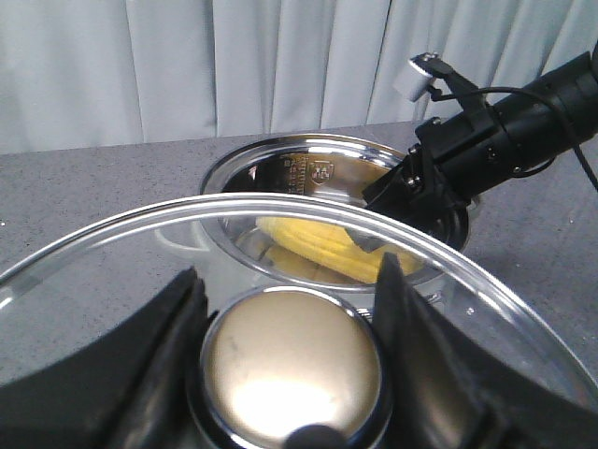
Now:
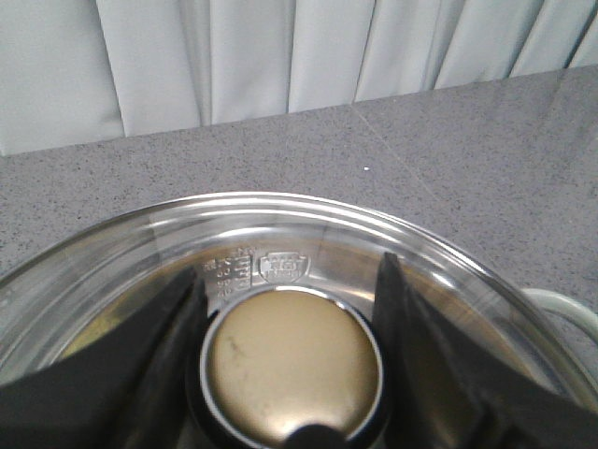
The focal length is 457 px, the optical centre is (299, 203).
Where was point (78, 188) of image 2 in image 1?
[192, 161]
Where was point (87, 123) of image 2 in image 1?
[196, 125]
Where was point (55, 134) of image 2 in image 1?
[176, 131]
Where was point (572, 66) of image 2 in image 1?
hidden
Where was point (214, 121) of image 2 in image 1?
[272, 130]
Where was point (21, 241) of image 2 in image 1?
[164, 183]
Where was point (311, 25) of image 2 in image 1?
[338, 70]
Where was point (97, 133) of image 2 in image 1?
[200, 132]
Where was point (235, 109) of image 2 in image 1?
[286, 123]
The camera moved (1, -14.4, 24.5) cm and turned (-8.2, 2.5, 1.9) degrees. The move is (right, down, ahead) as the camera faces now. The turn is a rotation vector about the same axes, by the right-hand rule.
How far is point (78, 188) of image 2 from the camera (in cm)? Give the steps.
Same point in image 1: (192, 161)
Lens distortion: small
Without the rotation = (192, 161) rotated by (8.2, -2.5, -1.9) degrees = (165, 97)
Parallax in y = 97 - 188 = -91 px
Pixels from centre = 97 - 203 = -106 px
Depth = (focal length · move down - pixels from centre · move ahead) / parallax = (457 · (-14.4) - (-106) · 24.5) / (-91) = (-6580.8 - (-2597)) / (-91) = -3983.8 / (-91) = 43.8 cm
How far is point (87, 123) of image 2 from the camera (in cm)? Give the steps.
Same point in image 1: (196, 125)
Lens distortion: small
Without the rotation = (196, 125) rotated by (8.2, -2.5, -1.9) degrees = (167, 58)
Parallax in x = 167 - 87 = 80 px
Pixels from centre = 167 - 299 = -132 px
Depth = (focal length · move right - pixels from centre · move ahead) / parallax = (457 · 1 - (-132) · 24.5) / 80 = (457 - (-3234)) / 80 = 3691 / 80 = 46.1 cm
